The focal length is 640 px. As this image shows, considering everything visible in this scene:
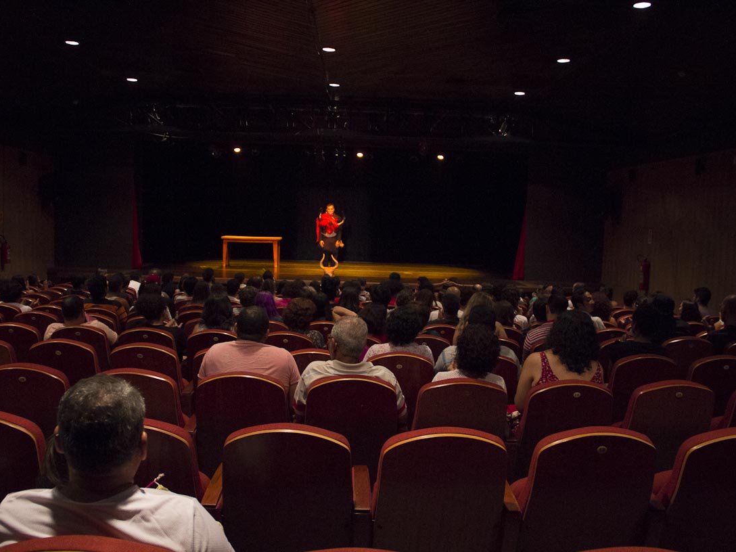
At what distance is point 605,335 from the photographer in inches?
217

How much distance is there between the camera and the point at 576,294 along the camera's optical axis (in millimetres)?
7337

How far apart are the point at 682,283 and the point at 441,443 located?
1206 cm

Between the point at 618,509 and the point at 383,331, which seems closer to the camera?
the point at 618,509

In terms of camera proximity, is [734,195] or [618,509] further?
[734,195]

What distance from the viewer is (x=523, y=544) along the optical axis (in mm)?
2215

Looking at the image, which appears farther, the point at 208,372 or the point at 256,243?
the point at 256,243

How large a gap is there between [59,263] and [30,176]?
6.97ft

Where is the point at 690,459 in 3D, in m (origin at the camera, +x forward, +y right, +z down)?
(2.08, 1.04, 0.59)

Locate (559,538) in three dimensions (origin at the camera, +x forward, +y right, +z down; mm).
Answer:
(2191, 650, 895)

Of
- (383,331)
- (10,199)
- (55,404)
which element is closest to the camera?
(55,404)

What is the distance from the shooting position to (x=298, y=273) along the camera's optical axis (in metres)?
15.6

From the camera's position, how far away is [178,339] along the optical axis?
4.97 metres

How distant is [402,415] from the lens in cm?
305

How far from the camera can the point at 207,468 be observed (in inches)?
125

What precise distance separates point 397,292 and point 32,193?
1067 centimetres

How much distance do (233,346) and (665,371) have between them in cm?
251

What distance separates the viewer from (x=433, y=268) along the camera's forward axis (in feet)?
60.3

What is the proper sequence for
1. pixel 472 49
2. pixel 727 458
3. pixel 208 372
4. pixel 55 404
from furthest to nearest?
pixel 472 49 > pixel 208 372 > pixel 55 404 > pixel 727 458

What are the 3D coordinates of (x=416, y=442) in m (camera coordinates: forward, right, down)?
(2.04, 0.15, 0.53)

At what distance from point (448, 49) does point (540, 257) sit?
777cm

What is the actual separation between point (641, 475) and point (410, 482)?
0.75 m

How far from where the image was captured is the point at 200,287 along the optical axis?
22.1 feet
